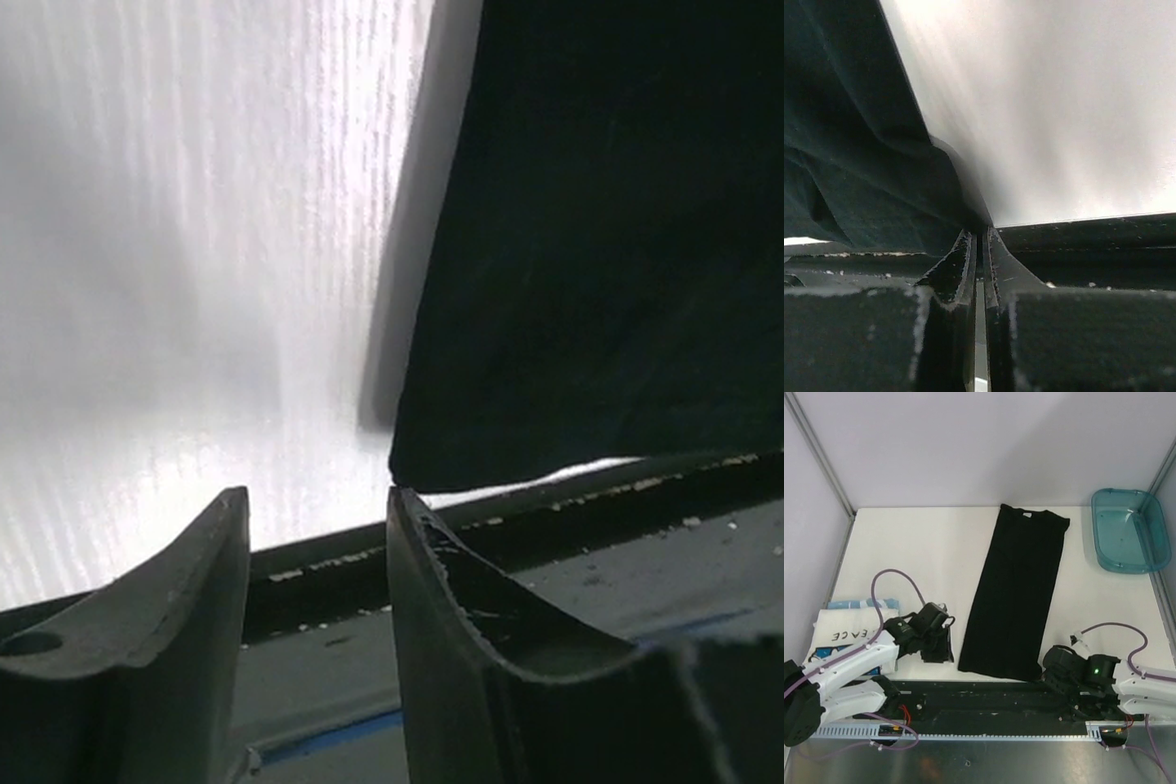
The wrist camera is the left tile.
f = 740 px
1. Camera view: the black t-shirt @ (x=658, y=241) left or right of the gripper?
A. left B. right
B. right
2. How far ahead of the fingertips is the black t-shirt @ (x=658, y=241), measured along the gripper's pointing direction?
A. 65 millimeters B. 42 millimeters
A. 65 millimeters
